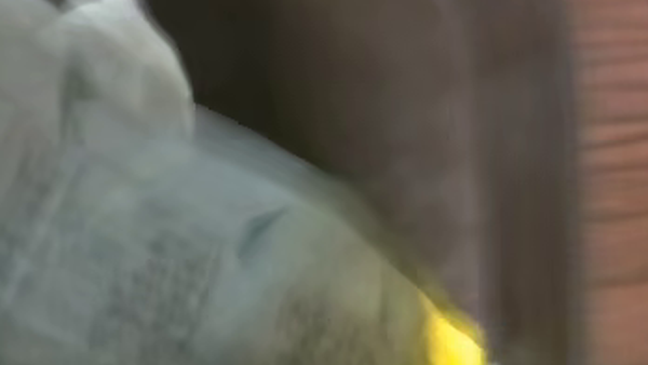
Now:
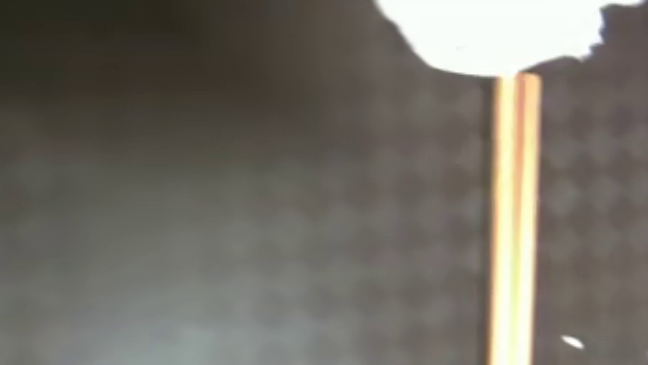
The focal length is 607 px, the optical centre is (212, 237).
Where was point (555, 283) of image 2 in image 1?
out of view
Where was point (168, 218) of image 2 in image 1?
out of view
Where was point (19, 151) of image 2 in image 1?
out of view
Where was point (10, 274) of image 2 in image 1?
out of view
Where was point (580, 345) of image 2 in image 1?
out of view
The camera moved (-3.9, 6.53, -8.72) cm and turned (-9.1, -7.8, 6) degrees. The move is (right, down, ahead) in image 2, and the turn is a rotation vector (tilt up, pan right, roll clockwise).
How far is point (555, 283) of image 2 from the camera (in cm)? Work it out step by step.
In image 1: out of view, so can't triangulate
Estimated depth ≈ 22.6 cm
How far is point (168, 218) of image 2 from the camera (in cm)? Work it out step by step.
In image 1: out of view, so can't triangulate
Estimated depth ≈ 19.5 cm
